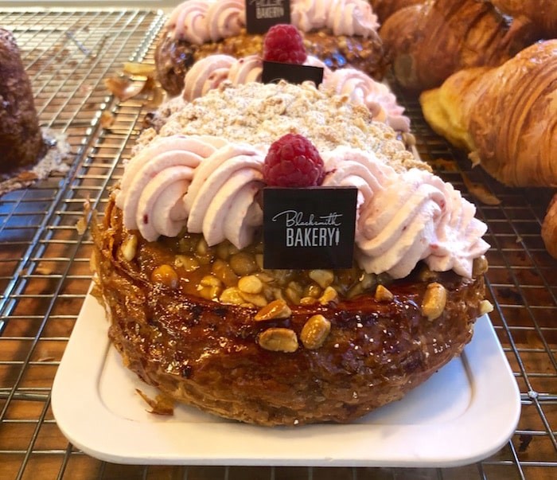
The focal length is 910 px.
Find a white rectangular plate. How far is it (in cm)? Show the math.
Location: (204, 439)
Edges: (55, 410), (516, 419)
Size in pixels = √((516 − 55)² + (419 − 410)²) = 461 px
Actual size ≈ 15.4 cm
Distance from the camera = focal length × actual size ÷ size in pixels = 910 × 15.4 ÷ 461 = 30.4 cm
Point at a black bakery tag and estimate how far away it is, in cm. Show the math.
Location: (309, 227)
Edges: (263, 233), (355, 221)
Size in pixels = √((355 − 263)² + (233 − 221)²) = 93 px
Actual size ≈ 3.1 cm
Distance from the camera = focal length × actual size ÷ size in pixels = 910 × 3.1 ÷ 93 = 30.3 cm
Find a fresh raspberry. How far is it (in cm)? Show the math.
Location: (293, 162)
Edges: (265, 161), (322, 164)
Size in pixels = √((322 − 265)² + (164 − 161)²) = 57 px
Actual size ≈ 1.9 cm
Distance from the camera = focal length × actual size ÷ size in pixels = 910 × 1.9 ÷ 57 = 30.3 cm
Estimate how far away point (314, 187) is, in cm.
30.0
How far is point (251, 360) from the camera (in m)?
0.297
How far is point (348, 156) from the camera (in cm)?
31.9
